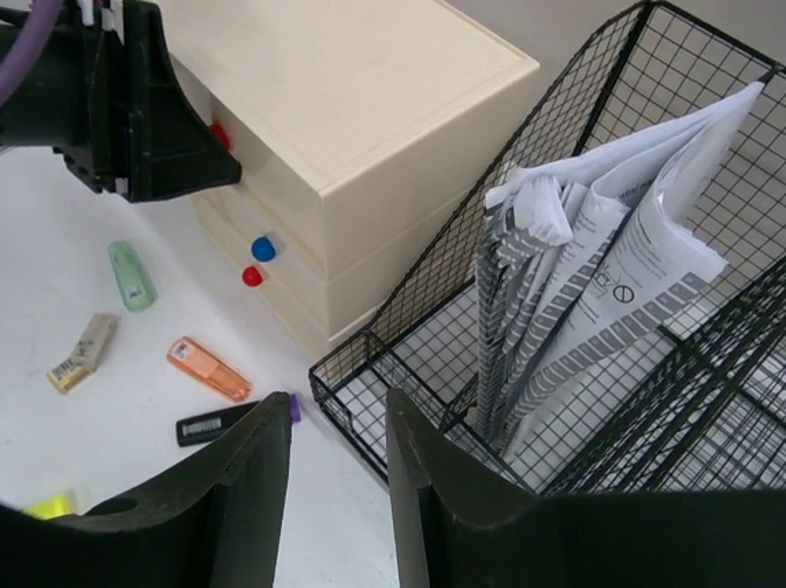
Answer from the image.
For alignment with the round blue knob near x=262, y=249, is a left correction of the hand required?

Yep.

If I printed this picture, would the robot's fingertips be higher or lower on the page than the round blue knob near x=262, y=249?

Lower.

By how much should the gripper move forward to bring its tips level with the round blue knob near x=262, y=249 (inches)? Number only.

8.8

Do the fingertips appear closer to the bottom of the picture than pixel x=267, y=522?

Nope.

